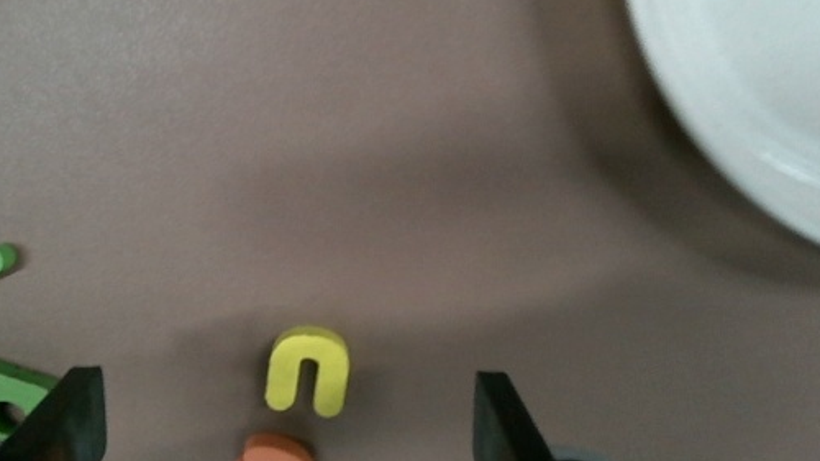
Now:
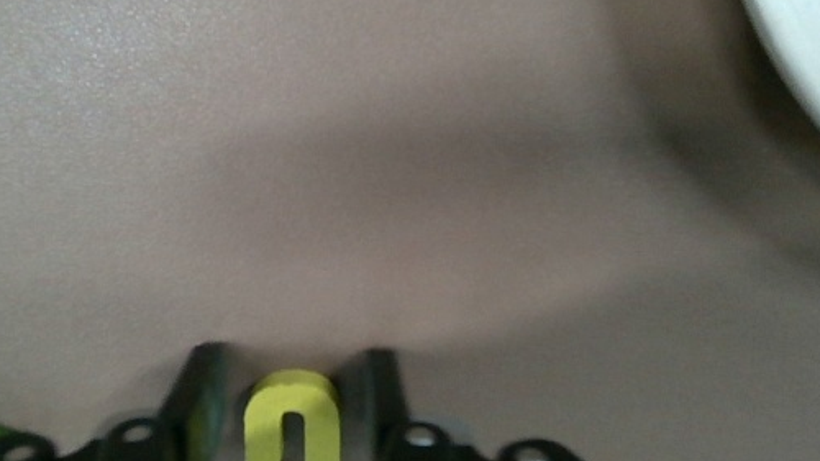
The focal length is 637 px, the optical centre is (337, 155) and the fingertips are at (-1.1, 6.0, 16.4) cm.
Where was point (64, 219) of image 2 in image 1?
[99, 200]
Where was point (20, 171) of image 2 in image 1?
[64, 160]
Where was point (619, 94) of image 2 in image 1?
[561, 129]
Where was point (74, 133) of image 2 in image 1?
[110, 130]
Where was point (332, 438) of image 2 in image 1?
[339, 385]
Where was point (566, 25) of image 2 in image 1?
[512, 59]
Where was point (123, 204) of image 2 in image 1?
[149, 189]
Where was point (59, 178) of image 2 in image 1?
[96, 166]
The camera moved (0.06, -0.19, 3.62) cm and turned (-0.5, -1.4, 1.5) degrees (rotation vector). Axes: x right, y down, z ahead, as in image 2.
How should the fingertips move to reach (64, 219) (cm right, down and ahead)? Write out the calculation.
In image 1: (99, 200)
Lens distortion: small
With the camera's turn undone = (99, 200) rotated by (0.5, 1.4, -1.5) degrees = (118, 200)
Shift in x = 118 − 64 = 54 px
Pixels from centre = 118 − 337 = -219 px
Depth = (focal length × move right − pixels from centre × move ahead) ÷ shift = (637 × 0.06 − (-219) × 3.62) ÷ 54 = (38.22 − (-792.78)) ÷ 54 = 831 ÷ 54 = 15.4 cm
Right of the camera = (x − centre x) × depth ÷ focal length = (64 − 337) × 15.4 ÷ 637 = -6.6 cm
Down from the camera = (y − centre y) × depth ÷ focal length = (219 − 155) × 15.4 ÷ 637 = 1.5 cm
From the fingertips = (right, down, depth) − fingertips = (-6.6, 1.5, 15.4) − (-1.1, 6.0, 16.4) = (-5.5, -4.5, -1.0) cm
Would closing now pinch that exact spot? no
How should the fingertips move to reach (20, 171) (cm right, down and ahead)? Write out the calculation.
In image 1: (64, 160)
Lens distortion: small
With the camera's turn undone = (64, 160) rotated by (0.5, 1.4, -1.5) degrees = (82, 161)
Shift in x = 82 − 20 = 62 px
Pixels from centre = 82 − 337 = -255 px
Depth = (focal length × move right − pixels from centre × move ahead) ÷ shift = (637 × 0.06 − (-255) × 3.62) ÷ 62 = (38.22 − (-923.1)) ÷ 62 = 961.32 ÷ 62 = 15.5 cm
Right of the camera = (x − centre x) × depth ÷ focal length = (20 − 337) × 15.5 ÷ 637 = -7.7 cm
Down from the camera = (y − centre y) × depth ÷ focal length = (171 − 155) × 15.5 ÷ 637 = 0.4 cm
From the fingertips = (right, down, depth) − fingertips = (-7.7, 0.4, 15.5) − (-1.1, 6.0, 16.4) = (-6.6, -5.6, -0.9) cm
Would closing now pinch that exact spot? no
